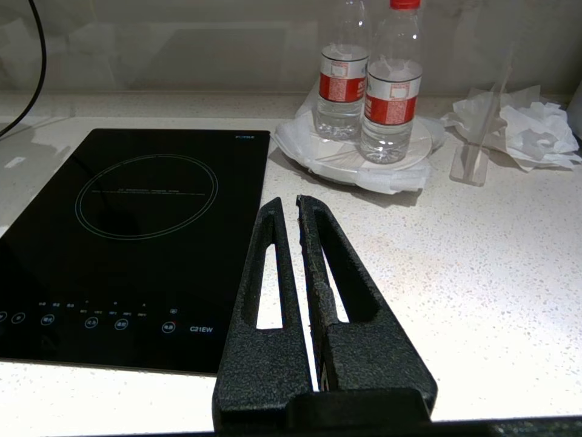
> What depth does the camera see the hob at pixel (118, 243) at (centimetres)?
43.8
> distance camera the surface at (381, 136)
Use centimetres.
50.4
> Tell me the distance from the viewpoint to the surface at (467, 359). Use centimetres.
35.0
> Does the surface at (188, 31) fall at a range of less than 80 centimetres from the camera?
Yes
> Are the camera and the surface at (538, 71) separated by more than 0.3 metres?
Yes
